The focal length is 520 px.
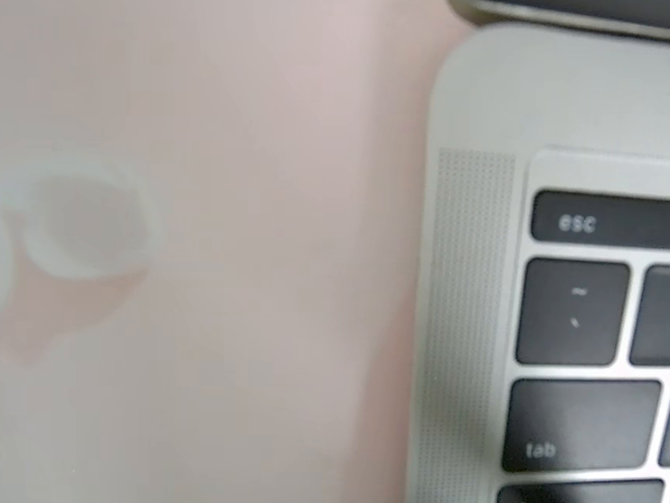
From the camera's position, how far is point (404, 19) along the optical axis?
67 mm

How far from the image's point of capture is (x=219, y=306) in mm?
78

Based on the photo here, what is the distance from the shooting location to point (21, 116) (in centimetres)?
7.6

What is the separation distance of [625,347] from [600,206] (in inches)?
0.78

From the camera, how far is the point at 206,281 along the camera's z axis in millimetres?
78

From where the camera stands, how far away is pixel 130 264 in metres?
0.08

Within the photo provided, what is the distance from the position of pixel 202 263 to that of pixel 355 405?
2.8cm

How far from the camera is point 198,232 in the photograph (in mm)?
76

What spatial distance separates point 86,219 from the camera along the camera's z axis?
0.08 metres

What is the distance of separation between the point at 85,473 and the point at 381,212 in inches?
2.19

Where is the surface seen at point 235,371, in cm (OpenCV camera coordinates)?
(-1.3, 1.6, 8.0)

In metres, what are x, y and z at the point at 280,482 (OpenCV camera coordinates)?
(-0.008, 0.033, 0.083)

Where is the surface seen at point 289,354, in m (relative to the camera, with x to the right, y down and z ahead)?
(-0.006, 0.014, 0.078)

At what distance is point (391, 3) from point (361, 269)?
32 mm

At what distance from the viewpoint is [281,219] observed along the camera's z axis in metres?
0.07

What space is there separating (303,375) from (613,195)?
4.9 centimetres

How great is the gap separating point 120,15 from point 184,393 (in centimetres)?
4.5

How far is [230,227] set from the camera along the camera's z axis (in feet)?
0.25
